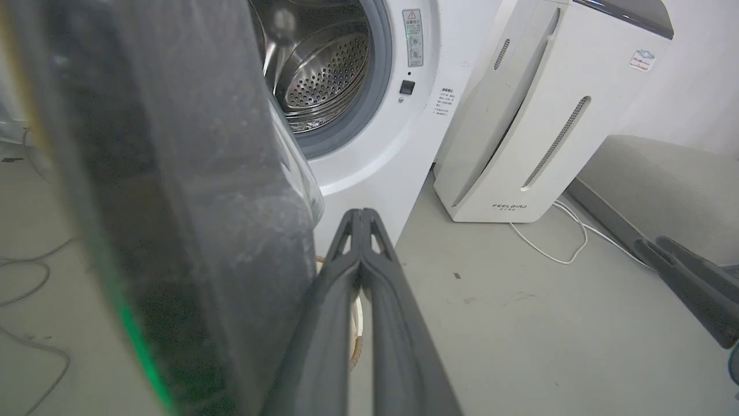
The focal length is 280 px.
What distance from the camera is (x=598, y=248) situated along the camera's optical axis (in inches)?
42.18

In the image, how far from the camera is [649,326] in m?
0.818

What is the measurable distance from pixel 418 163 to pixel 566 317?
0.664 m

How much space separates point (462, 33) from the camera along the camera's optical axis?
41.7 centimetres

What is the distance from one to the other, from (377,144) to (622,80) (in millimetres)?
693

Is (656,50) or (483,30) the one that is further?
(656,50)

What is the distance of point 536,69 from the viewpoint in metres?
0.678

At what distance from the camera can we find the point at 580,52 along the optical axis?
62.9cm

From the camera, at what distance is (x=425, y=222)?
0.968m

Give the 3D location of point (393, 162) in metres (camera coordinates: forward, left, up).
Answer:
(0.547, -0.054, 0.072)

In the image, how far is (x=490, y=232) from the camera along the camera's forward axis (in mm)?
1001

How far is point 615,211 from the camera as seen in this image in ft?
3.833

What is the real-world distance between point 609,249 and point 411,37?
1.196m

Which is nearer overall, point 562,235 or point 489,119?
point 489,119

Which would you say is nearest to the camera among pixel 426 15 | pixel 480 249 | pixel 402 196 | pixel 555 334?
pixel 426 15

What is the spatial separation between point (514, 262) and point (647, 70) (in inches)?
24.93

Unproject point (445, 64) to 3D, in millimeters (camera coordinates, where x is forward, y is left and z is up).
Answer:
(440, -126, 212)

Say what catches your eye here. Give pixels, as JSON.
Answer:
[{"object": "door", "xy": [174, 202]}]
